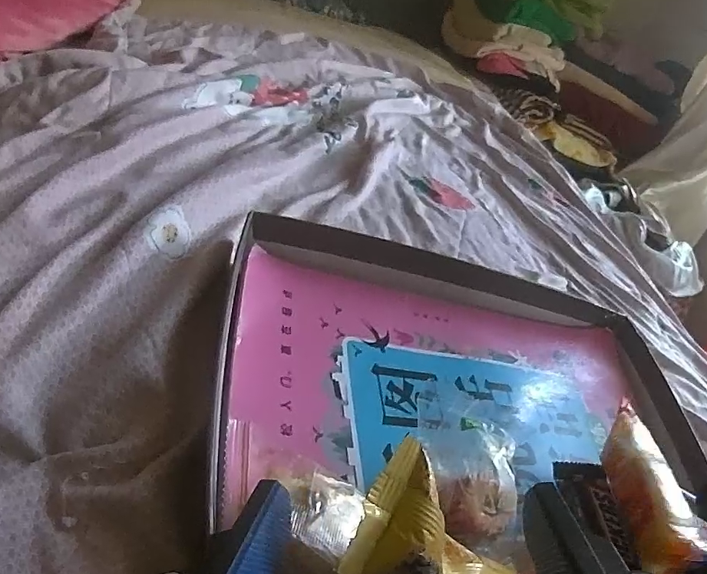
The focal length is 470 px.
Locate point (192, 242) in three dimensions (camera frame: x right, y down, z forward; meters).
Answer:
(-0.089, -0.026, 0.252)

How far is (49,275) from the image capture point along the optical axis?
18.9 centimetres

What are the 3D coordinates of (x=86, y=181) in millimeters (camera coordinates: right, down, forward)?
(-164, -71, 255)

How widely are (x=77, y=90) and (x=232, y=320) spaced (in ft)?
0.960

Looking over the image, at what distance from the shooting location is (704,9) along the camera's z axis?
1406mm

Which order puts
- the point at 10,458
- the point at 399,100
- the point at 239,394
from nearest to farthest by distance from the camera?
the point at 10,458 → the point at 239,394 → the point at 399,100

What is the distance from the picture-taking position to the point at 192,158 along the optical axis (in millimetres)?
328

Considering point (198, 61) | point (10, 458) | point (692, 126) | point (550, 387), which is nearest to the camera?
point (10, 458)

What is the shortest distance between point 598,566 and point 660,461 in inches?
6.89

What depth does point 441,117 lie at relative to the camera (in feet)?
2.331

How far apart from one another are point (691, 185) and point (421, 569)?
5.991 feet

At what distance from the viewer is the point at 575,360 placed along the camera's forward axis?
0.313 metres

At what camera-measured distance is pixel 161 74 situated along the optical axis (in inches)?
16.25

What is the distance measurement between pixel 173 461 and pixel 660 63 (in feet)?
7.259

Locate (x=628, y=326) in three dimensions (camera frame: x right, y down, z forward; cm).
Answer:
(22.1, 2.6, 33.7)

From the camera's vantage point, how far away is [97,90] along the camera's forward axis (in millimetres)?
345

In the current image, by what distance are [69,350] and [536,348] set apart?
281 millimetres

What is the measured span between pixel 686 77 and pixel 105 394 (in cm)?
221.1

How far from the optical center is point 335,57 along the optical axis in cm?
74.5

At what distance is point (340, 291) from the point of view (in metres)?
0.277

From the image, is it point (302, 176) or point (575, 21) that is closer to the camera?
point (302, 176)

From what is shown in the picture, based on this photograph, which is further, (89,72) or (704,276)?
(704,276)

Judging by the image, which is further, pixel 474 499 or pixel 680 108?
pixel 680 108
